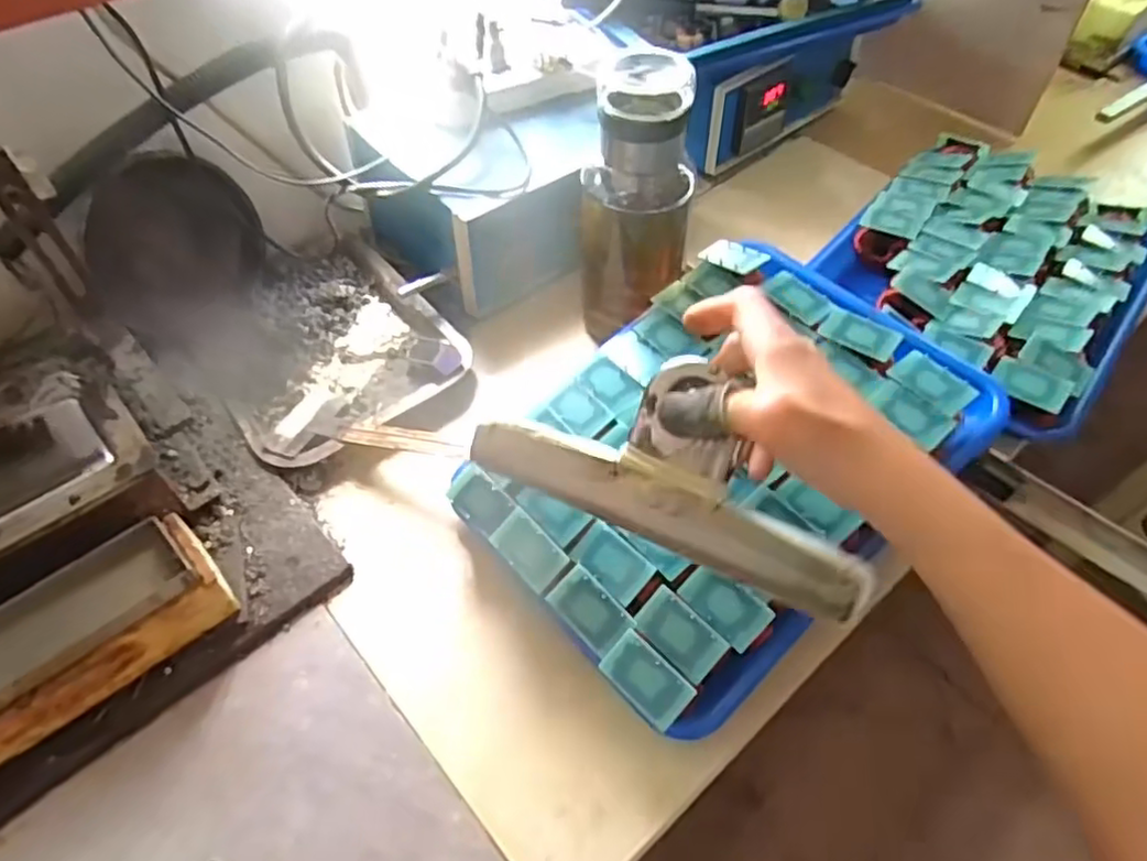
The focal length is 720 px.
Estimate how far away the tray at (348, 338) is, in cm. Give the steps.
Opposite edges: (277, 270), (462, 454)
Real size across the view ≈ 22.4 cm
Size in pixels = √((462 - 277)² + (454 - 270)²) = 261 px
Distance from the camera = focal length · real size / size in pixels = 720 · 22.4 / 261 = 61.8 cm
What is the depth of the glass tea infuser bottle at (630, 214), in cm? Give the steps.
Opposite edges: (639, 49), (634, 319)
Real size across the view ≈ 20.7 cm
Size in pixels = √((639 - 634)² + (319 - 49)²) = 270 px
Distance from the camera = focal length · real size / size in pixels = 720 · 20.7 / 270 = 55.2 cm
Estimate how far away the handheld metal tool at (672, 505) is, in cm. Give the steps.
Opposite edges: (478, 425), (869, 601)
Real size across the view ≈ 23.5 cm
Size in pixels = √((869 - 478)² + (601 - 425)²) = 429 px
Distance from the camera = focal length · real size / size in pixels = 720 · 23.5 / 429 = 39.4 cm
